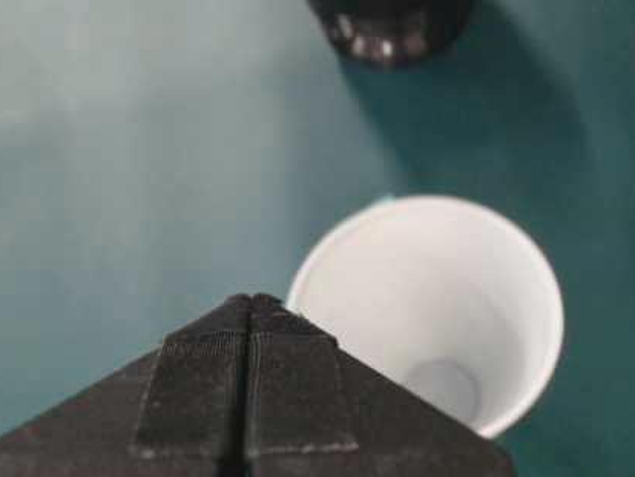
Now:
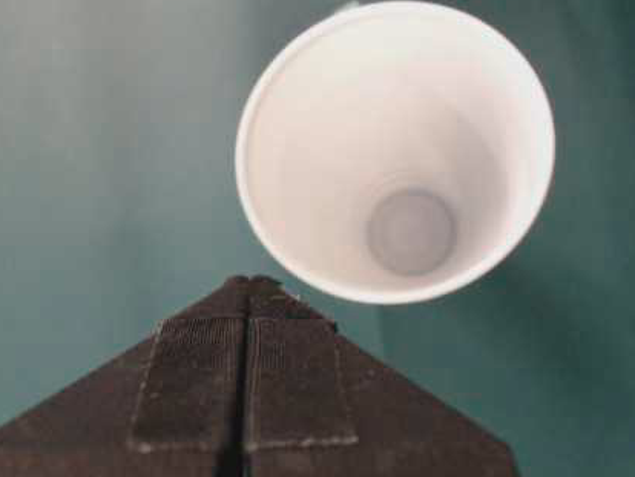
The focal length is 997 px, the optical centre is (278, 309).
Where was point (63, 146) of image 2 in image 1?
[118, 294]
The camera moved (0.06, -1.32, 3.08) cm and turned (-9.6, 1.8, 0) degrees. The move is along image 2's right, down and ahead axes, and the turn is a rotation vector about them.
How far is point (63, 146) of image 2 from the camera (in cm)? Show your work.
In image 1: (118, 294)
Lens distortion: small
Without the rotation = (118, 294) rotated by (9.6, -1.8, 0) degrees = (83, 124)
Shift in y = 124 − 146 = -22 px
Pixels from centre = 124 − 309 = -185 px
Depth = (focal length × move down − pixels from centre × move ahead) ÷ shift = (997 × (-1.32) − (-185) × 3.08) ÷ (-22) = (-1316.04 − (-569.8)) ÷ (-22) = -746.24 ÷ (-22) = 33.9 cm
